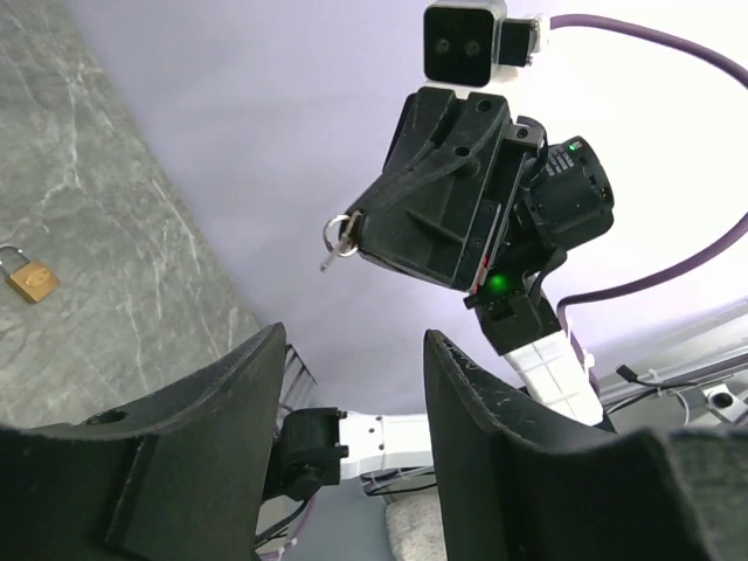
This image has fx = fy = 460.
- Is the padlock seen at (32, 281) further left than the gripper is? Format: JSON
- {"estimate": true}
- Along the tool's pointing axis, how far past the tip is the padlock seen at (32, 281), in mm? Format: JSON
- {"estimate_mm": 182}
